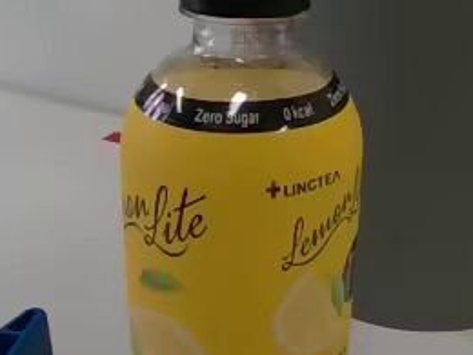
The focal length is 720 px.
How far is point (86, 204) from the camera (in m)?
0.466
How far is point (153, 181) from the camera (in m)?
0.164
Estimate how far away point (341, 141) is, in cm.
17.1
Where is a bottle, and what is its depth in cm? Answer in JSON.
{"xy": [242, 179], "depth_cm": 15.9}
